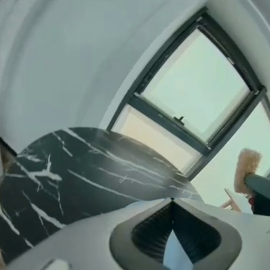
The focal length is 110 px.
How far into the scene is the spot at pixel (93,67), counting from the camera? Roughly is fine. 51 centimeters
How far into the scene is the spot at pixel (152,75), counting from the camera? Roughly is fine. 74 centimeters
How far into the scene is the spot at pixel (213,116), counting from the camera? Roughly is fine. 84 centimeters
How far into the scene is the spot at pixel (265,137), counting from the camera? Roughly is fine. 78 centimeters
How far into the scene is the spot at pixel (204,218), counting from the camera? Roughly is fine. 5 centimeters
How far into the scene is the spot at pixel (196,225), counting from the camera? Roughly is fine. 6 centimeters
